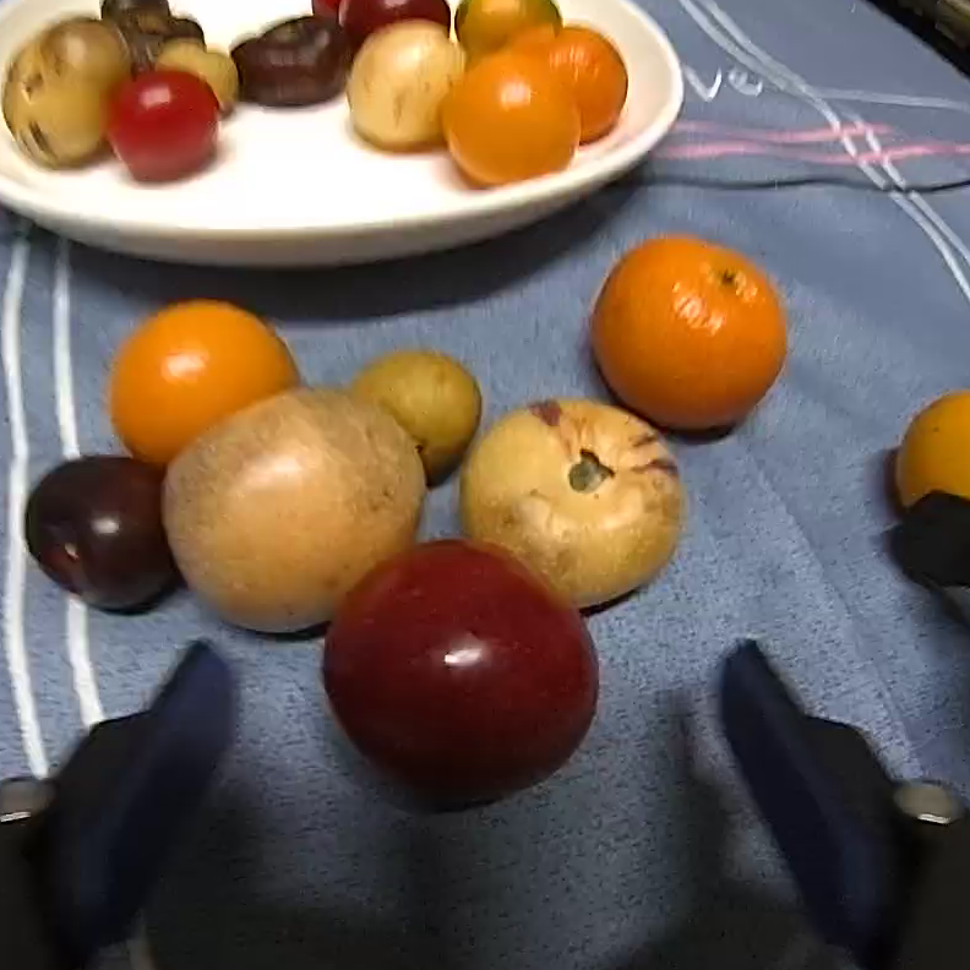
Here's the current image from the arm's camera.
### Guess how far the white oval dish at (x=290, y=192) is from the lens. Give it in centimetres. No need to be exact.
Somewhere near 20 cm.

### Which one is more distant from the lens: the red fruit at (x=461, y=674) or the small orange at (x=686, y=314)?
The small orange is the farther one.

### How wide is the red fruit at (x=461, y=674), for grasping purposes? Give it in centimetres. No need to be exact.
That'd be about 4 cm.

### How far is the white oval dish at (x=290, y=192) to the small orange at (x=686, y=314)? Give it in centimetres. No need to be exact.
About 12 cm apart.

